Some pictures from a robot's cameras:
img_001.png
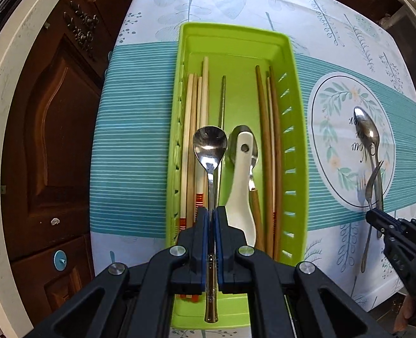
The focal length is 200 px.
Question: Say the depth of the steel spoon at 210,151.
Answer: About 0.138 m

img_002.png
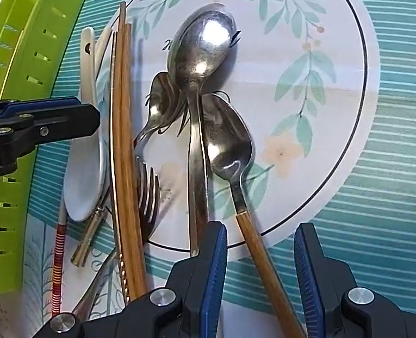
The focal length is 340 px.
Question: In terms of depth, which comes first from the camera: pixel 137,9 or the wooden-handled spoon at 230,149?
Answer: The wooden-handled spoon at 230,149

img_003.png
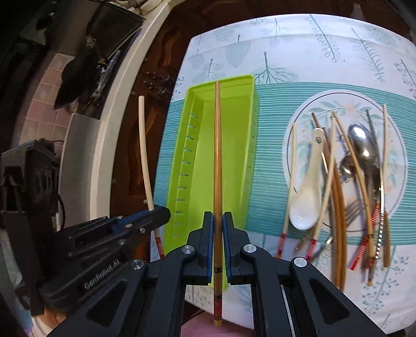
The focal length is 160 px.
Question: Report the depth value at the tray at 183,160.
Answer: About 0.256 m

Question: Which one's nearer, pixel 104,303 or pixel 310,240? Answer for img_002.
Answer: Pixel 310,240

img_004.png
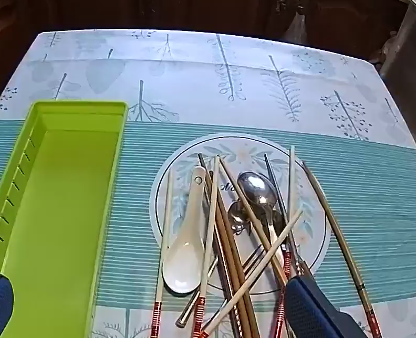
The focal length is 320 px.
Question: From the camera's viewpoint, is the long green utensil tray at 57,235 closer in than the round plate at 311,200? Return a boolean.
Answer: True

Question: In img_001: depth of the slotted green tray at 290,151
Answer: About 0.174 m

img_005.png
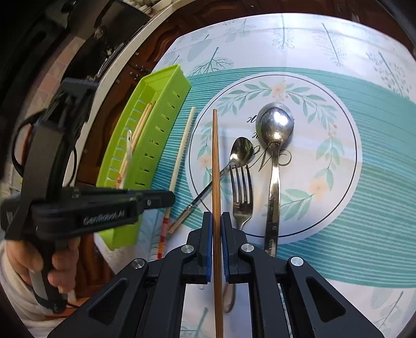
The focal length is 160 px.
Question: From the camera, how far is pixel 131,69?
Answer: About 0.387 m

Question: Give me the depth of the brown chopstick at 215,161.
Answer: About 0.138 m

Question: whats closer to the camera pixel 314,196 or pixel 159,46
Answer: Pixel 314,196

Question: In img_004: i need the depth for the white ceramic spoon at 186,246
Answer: About 0.304 m

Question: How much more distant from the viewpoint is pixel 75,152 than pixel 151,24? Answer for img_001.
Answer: About 0.103 m

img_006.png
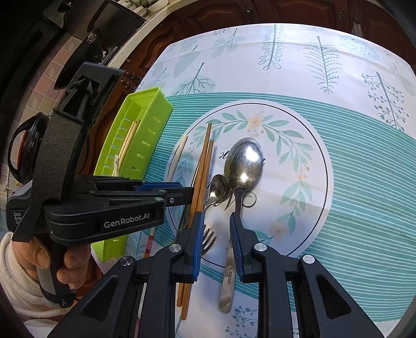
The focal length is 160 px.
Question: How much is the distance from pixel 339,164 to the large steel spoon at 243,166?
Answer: About 0.101 m

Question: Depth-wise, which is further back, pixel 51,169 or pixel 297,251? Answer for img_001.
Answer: Pixel 51,169

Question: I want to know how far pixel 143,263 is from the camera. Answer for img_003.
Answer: About 0.065 m

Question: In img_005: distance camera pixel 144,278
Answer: About 0.060 m

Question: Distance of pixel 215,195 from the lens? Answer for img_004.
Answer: About 0.325 m

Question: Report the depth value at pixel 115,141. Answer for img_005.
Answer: About 0.249 m

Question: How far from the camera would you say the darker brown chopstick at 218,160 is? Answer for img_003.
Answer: About 0.131 m

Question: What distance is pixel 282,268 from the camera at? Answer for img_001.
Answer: About 0.072 m

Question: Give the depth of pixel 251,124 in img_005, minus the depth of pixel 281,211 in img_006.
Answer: 0.026 m

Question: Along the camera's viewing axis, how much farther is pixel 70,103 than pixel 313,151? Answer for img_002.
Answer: About 0.054 m

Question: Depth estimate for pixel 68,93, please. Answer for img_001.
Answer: About 0.266 m

